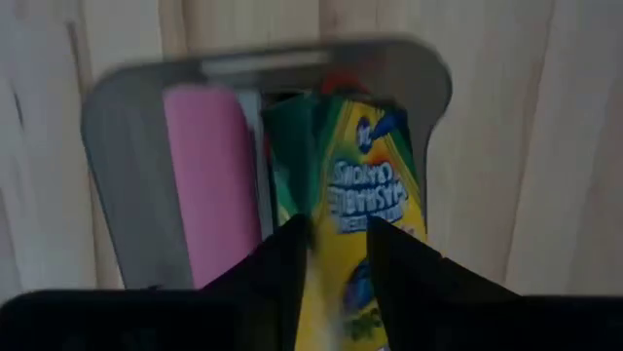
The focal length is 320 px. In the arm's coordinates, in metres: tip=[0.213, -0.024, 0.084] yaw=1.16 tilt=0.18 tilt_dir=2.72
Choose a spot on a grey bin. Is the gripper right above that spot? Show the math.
Grey bin: pixel (128, 88)
Spot straight below the gripper: (341, 227)
Error right in the image ≈ -0.123 m
Error up in the image ≈ 0.060 m
Image right, in the arm's axes = (cos(yaw), sin(yaw)) = (cos(1.16), sin(1.16)) = (0.399, 0.917)
Image up, in the arm's axes = (-sin(yaw), cos(yaw)) = (-0.917, 0.399)
Move = error right × image right + error up × image up = -0.123 × (0.399, 0.917) + 0.060 × (-0.917, 0.399) = (-0.104, -0.089) m
Target = tip + move = (0.213, -0.024) + (-0.104, -0.089) = (0.109, -0.113) m
Length of the move = √((-0.104)² + (-0.089)²) = 0.137 m
Lined up (within 0.02 m)? 0.137 ≥ 0.02, so no
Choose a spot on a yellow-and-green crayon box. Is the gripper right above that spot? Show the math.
Yellow-and-green crayon box: pixel (374, 195)
Spot straight below the gripper: (341, 227)
Error right in the image ≈ 0.012 m
Error up in the image ≈ 0.012 m
Image right, in the arm's axes = (cos(yaw), sin(yaw)) = (cos(1.16), sin(1.16)) = (0.399, 0.917)
Image up, in the arm's axes = (-sin(yaw), cos(yaw)) = (-0.917, 0.399)
Move = error right × image right + error up × image up = 0.012 × (0.399, 0.917) + 0.012 × (-0.917, 0.399) = (-0.006, 0.016) m
Target = tip + move = (0.213, -0.024) + (-0.006, 0.016) = (0.207, -0.008) m
Length of the move = √((-0.006)² + 0.016²) = 0.017 m
Lined up (within 0.02 m)? 0.017 < 0.02, so yes
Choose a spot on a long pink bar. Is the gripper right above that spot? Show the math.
Long pink bar: pixel (210, 185)
Spot straight below the gripper: (341, 227)
Error right in the image ≈ -0.048 m
Error up in the image ≈ 0.016 m
Image right, in the arm's axes = (cos(yaw), sin(yaw)) = (cos(1.16), sin(1.16)) = (0.399, 0.917)
Image up, in the arm's axes = (-sin(yaw), cos(yaw)) = (-0.917, 0.399)
Move = error right × image right + error up × image up = -0.048 × (0.399, 0.917) + 0.016 × (-0.917, 0.399) = (-0.034, -0.038) m
Target = tip + move = (0.213, -0.024) + (-0.034, -0.038) = (0.179, -0.062) m
Length of the move = √((-0.034)² + (-0.038)²) = 0.051 m
Lined up (within 0.02 m)? 0.051 ≥ 0.02, so no
